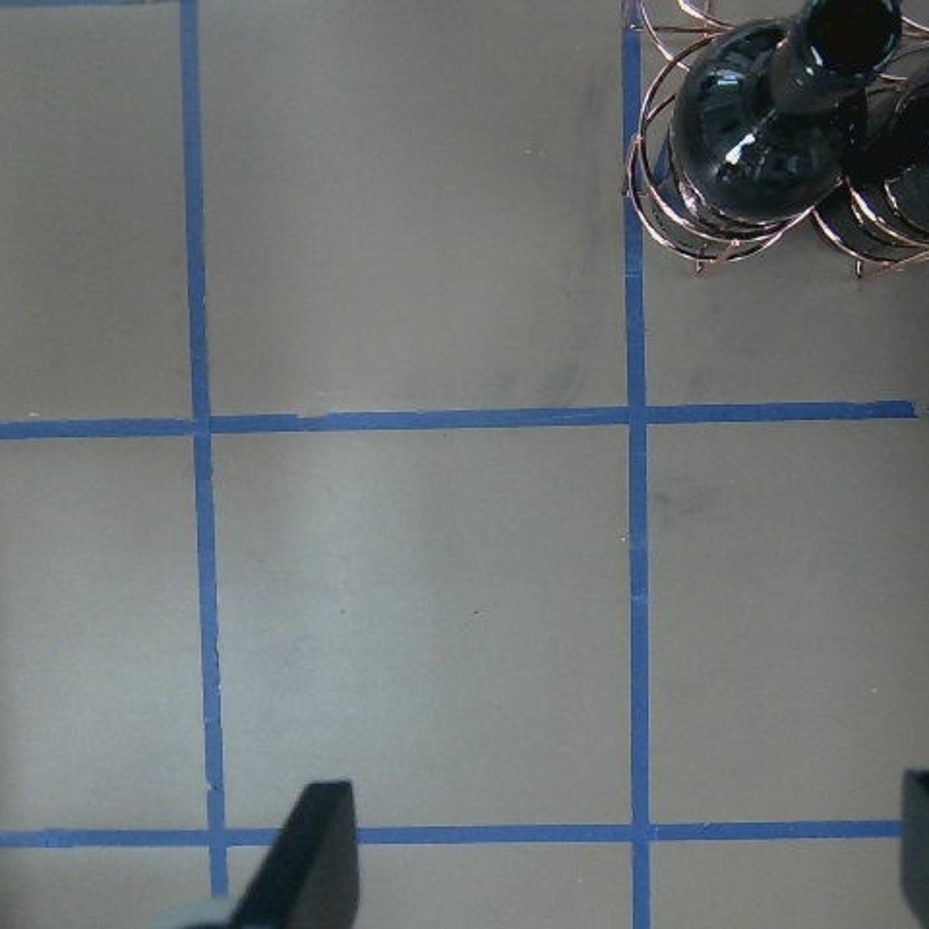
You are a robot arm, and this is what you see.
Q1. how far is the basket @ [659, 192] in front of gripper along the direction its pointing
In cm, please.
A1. About 26.5 centimeters.

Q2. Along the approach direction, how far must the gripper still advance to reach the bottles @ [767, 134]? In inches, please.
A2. About 6.4 inches.

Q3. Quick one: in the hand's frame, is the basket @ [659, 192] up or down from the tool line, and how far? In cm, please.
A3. 15.9 centimeters up.

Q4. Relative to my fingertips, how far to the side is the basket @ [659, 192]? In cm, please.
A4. 3.4 centimeters right.

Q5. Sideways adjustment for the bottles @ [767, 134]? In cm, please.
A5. 6.0 centimeters right.

